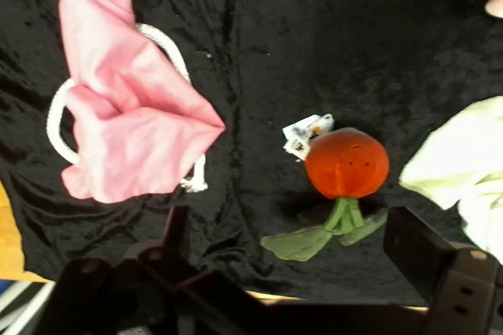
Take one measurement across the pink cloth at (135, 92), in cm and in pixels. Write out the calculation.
True span ≈ 13.5 cm
Endpoints: (66, 94), (197, 92)
Span in the image = √((197 − 66)² + (94 − 92)²) = 131 px
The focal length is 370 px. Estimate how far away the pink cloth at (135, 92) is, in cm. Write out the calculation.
Distance from the camera = focal length × true span ÷ span in the image = 370 × 13.5 ÷ 131 = 38.1 cm
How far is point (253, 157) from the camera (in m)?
0.45
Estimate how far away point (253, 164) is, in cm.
45.4
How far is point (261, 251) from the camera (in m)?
0.51
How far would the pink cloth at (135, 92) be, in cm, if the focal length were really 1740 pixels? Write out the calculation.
Distance from the camera = focal length × true span ÷ span in the image = 1740 × 13.5 ÷ 131 = 179.3 cm
